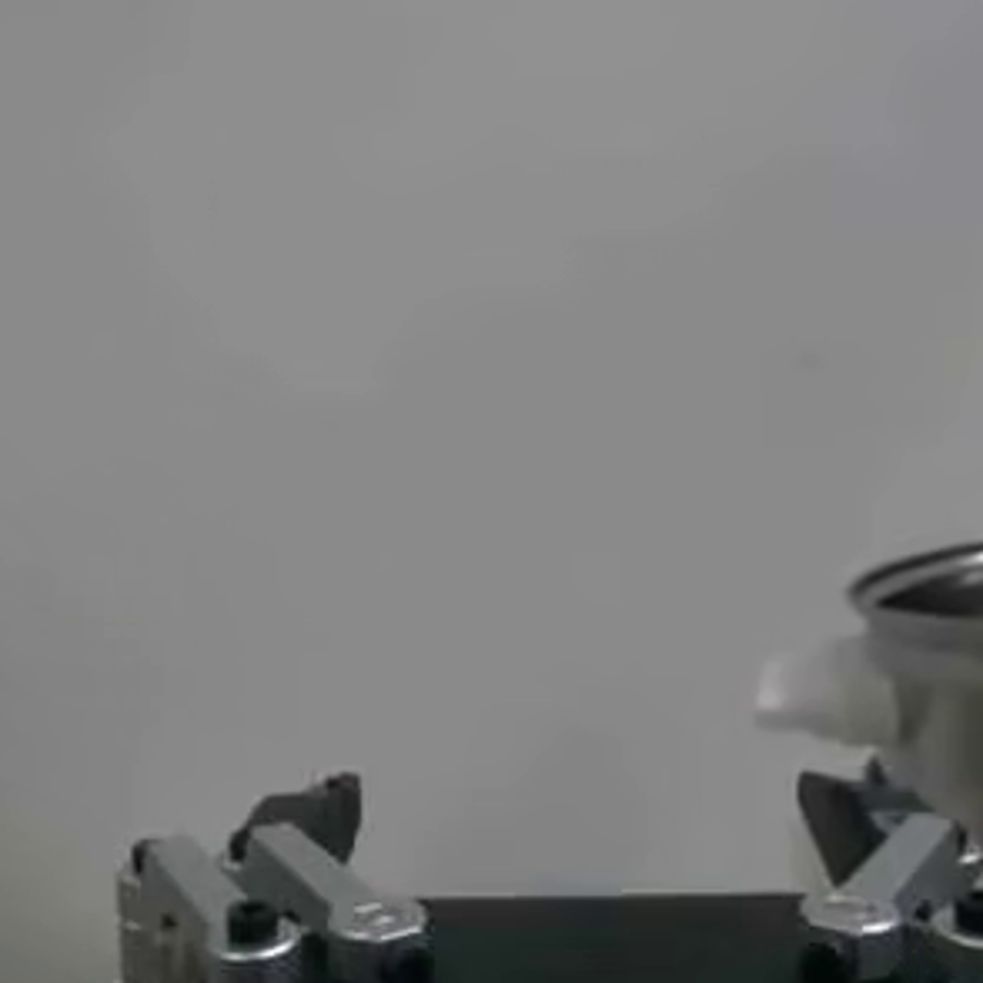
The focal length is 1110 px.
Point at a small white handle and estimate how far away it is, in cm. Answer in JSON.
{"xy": [824, 697], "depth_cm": 34.8}
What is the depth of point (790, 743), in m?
0.679
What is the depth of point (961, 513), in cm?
66.6
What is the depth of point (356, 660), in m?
0.670
